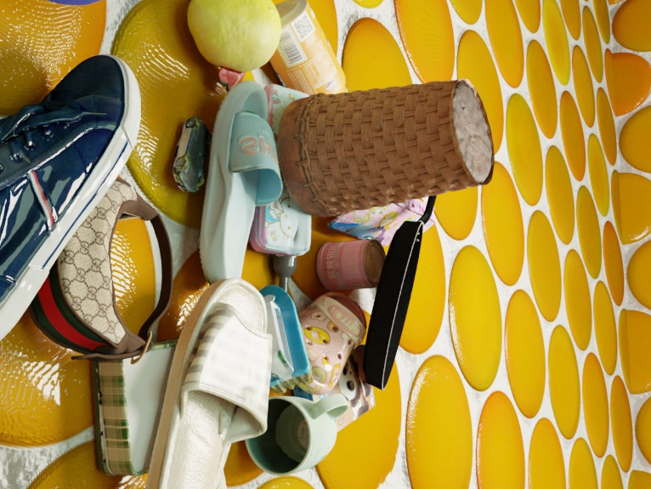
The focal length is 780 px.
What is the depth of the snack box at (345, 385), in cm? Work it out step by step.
Endpoints: (292, 392), (363, 347)
Physical size ≈ 11.1 cm
Size in the image = sqrt((363 - 292)^2 + (392 - 347)^2) = 84 px
Depth = focal length * physical size / size in the image = 780 * 11.1 / 84 = 103.1 cm
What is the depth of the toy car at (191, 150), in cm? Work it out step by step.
Endpoints: (196, 117), (186, 192)
Physical size ≈ 8.2 cm
Size in the image = sqrt((196 - 186)^2 + (192 - 117)^2) = 76 px
Depth = focal length * physical size / size in the image = 780 * 8.2 / 76 = 84.2 cm
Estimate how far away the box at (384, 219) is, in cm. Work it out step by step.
Endpoints: (329, 226), (426, 207)
Physical size ≈ 14.4 cm
Size in the image = sqrt((426 - 329)^2 + (226 - 207)^2) = 99 px
Depth = focal length * physical size / size in the image = 780 * 14.4 / 99 = 113.5 cm
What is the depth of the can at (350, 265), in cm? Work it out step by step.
Endpoints: (316, 265), (383, 265)
Physical size ≈ 9.1 cm
Size in the image = 383 - 316 = 67 px
Depth = focal length * physical size / size in the image = 780 * 9.1 / 67 = 105.9 cm
